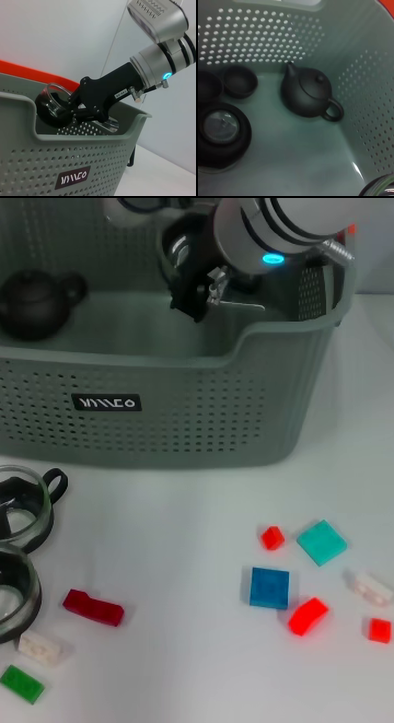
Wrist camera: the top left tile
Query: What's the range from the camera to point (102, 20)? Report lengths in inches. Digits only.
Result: 25.5
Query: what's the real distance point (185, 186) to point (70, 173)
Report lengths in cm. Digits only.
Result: 55.4
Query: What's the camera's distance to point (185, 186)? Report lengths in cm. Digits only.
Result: 74.0
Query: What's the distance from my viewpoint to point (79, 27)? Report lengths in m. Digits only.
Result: 0.593
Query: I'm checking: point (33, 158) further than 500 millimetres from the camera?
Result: Nope.
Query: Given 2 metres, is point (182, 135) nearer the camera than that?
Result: Yep.
